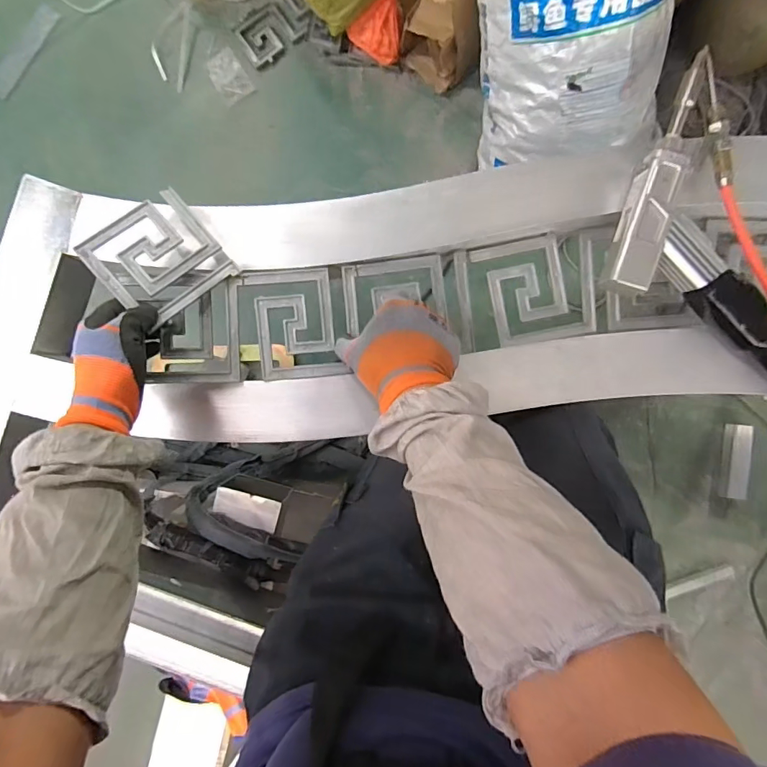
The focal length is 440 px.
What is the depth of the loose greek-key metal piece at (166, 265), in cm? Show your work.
Edge pixels: (109, 293), (206, 226)
Actual span ≈ 12.3 cm
Span in pixels = √((206 − 109)² + (293 − 226)²) = 118 px
Distance = focal length × actual span / span in pixels = 440 × 12.3 / 118 = 45.9 cm
